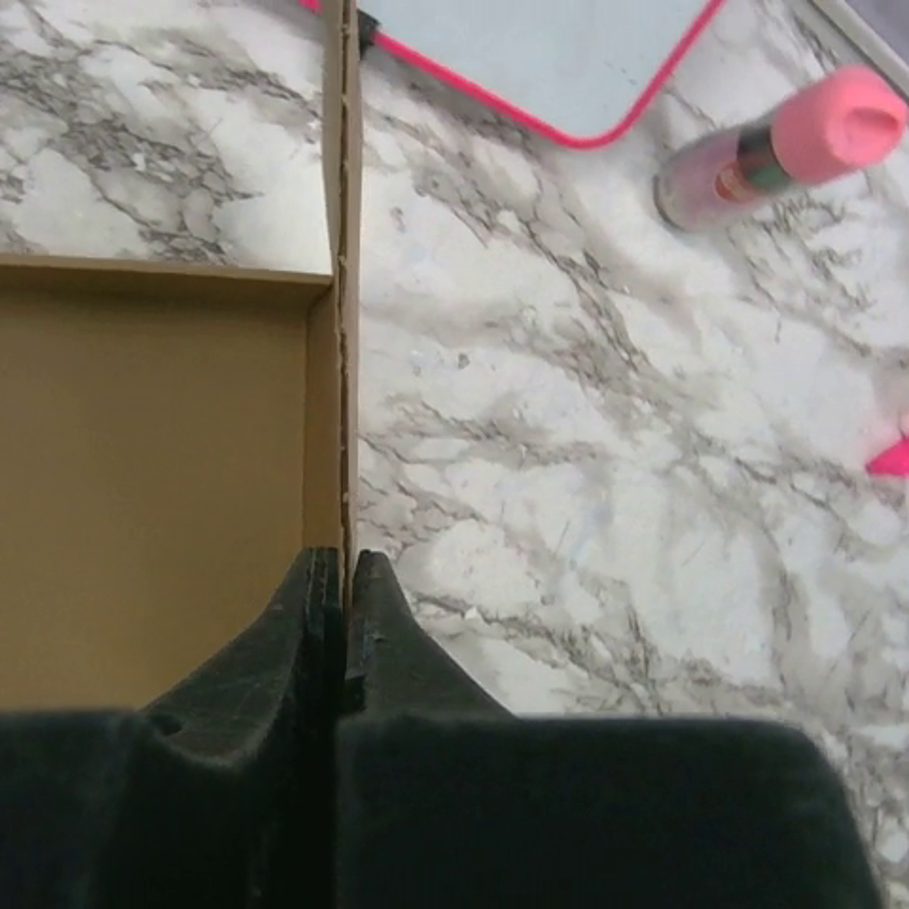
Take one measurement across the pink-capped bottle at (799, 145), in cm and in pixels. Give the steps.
Real span ≈ 12.7 cm
Edge pixels: (662, 215), (897, 96)
Span in pixels = √((897 - 662)² + (215 - 96)²) = 263 px
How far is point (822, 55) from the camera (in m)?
0.478
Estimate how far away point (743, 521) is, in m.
0.477
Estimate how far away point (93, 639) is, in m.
0.376
